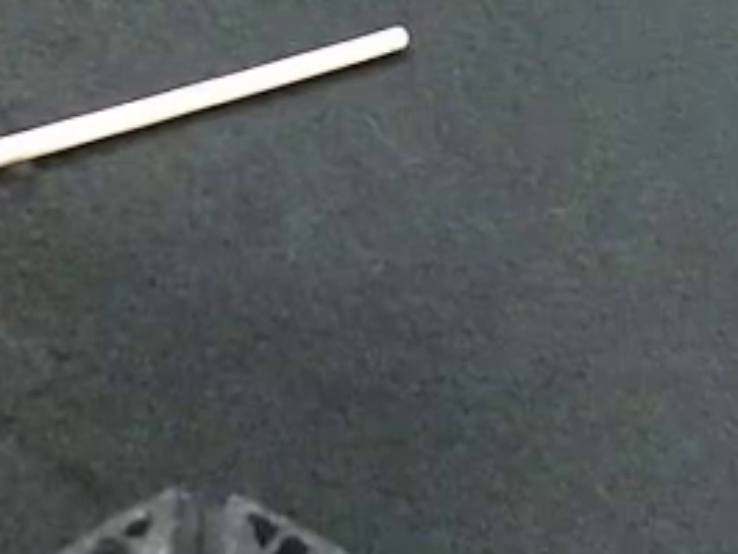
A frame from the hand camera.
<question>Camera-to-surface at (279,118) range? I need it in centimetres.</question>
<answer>29.0 cm</answer>
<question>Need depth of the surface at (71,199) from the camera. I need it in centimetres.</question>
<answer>25.4 cm</answer>
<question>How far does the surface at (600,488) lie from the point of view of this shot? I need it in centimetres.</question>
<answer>25.0 cm</answer>
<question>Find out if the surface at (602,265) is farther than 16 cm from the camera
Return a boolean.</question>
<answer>True</answer>
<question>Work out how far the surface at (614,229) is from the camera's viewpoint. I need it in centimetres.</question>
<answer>30.2 cm</answer>
